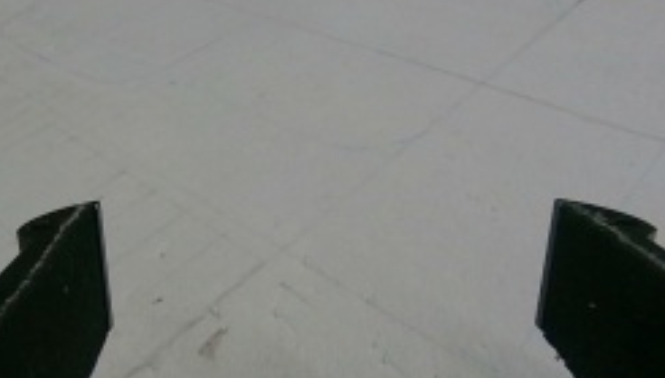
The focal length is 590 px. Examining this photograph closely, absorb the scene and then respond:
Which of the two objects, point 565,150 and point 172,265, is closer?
point 172,265

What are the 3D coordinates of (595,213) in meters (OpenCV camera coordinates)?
(0.039, 0.004, 0.094)

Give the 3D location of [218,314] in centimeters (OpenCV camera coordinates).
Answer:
(-3.4, 3.7, 17.0)

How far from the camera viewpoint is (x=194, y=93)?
0.883ft

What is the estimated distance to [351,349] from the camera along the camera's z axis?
16.0 centimetres

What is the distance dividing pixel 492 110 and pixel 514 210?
60 mm

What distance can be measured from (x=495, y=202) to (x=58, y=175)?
0.164 metres

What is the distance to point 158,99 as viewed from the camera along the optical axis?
26.7cm

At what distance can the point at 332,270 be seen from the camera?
0.182m

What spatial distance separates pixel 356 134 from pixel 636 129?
0.334ft

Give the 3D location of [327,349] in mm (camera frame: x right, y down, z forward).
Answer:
(-2, 44, 160)

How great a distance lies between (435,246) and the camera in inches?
7.43

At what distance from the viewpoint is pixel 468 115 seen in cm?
24.3

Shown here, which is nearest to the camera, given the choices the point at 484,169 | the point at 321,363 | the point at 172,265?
the point at 321,363

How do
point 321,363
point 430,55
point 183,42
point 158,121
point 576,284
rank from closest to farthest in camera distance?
point 576,284 → point 321,363 → point 158,121 → point 430,55 → point 183,42

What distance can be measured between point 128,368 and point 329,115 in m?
0.134

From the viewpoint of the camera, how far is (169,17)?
337mm

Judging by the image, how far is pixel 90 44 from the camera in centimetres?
31.5

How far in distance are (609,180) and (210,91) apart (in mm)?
166

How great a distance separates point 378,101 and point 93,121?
0.125 meters

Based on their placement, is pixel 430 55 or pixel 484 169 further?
pixel 430 55

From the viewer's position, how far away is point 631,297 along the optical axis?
83 millimetres
